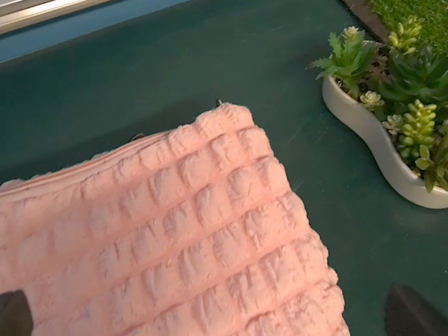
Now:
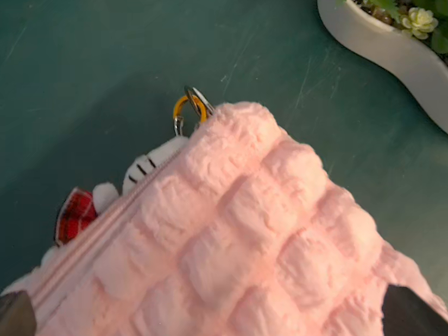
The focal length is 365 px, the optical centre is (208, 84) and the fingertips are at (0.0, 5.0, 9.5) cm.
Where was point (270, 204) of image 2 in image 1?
[231, 147]
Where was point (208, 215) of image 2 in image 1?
[200, 146]
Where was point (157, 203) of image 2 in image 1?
[177, 133]
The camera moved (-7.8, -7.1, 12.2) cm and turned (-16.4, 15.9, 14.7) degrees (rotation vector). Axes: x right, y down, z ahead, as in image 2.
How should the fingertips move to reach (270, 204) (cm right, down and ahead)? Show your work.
In image 1: (231, 147)
Lens distortion: small
Without the rotation = (231, 147) rotated by (16.4, -15.9, -14.7) degrees = (131, 48)
Parallax in y = 48 - 204 = -156 px
Pixels from centre = 48 - 84 = -36 px
Depth = (focal length · move down - pixels from centre · move ahead) / parallax = (365 · (-7.1) - (-36) · 12.2) / (-156) = (-2591.5 - (-439.2)) / (-156) = -2152.3 / (-156) = 13.8 cm
Right of the camera ≈ 2.3 cm
Down from the camera ≈ 4.2 cm
Offset = (right, down, depth) - fingertips = (2.3, 4.2, 13.8) - (0.0, 5.0, 9.5) = (2.3, -0.8, 4.3) cm
Would the fingertips close on that exact spot? no
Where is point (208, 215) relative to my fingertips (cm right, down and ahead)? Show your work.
In image 1: (200, 146)
Lens distortion: small
Without the rotation = (200, 146) rotated by (16.4, -15.9, -14.7) degrees = (99, 55)
Parallax in y = 55 - 215 = -160 px
Pixels from centre = 55 - 84 = -29 px
Depth = (focal length · move down - pixels from centre · move ahead) / parallax = (365 · (-7.1) - (-29) · 12.2) / (-160) = (-2591.5 - (-353.8)) / (-160) = -2237.7 / (-160) = 14.0 cm
Right of the camera ≈ 0.0 cm
Down from the camera ≈ 4.7 cm
Offset = (right, down, depth) - fingertips = (0.0, 4.7, 14.0) - (0.0, 5.0, 9.5) = (0.0, -0.3, 4.5) cm
Would the fingertips close on that exact spot? no
